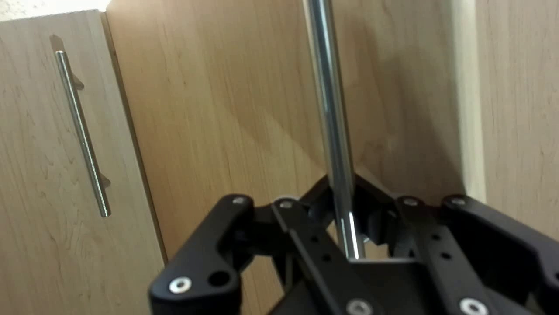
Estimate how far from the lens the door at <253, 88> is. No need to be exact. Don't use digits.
four hundred thirty-one millimetres
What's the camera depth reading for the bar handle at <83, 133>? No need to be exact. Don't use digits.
three hundred eighty-five millimetres
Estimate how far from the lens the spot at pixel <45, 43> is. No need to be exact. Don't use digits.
three hundred ninety millimetres
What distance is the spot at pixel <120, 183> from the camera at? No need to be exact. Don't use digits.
four hundred twenty-six millimetres
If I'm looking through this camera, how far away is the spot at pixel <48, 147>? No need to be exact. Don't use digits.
four hundred eight millimetres
